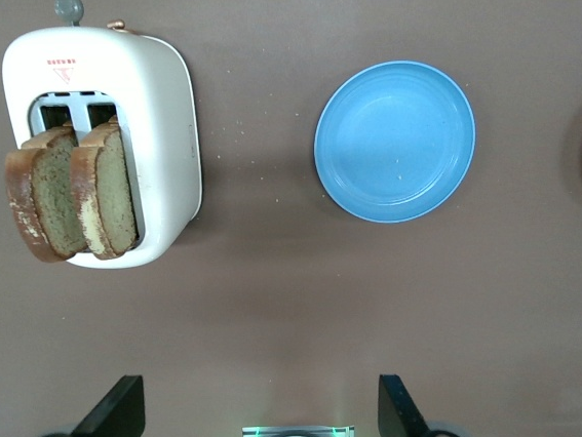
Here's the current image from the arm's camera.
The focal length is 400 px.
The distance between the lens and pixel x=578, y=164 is 52.7 centimeters.
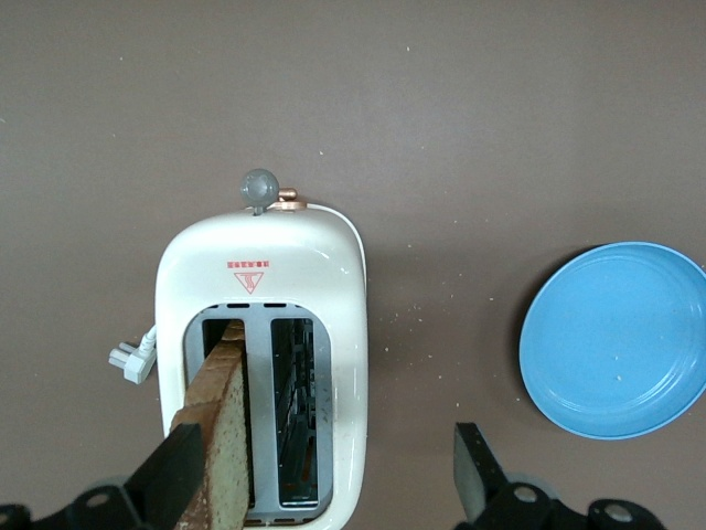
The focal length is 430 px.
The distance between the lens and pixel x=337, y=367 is 26.0 centimeters.
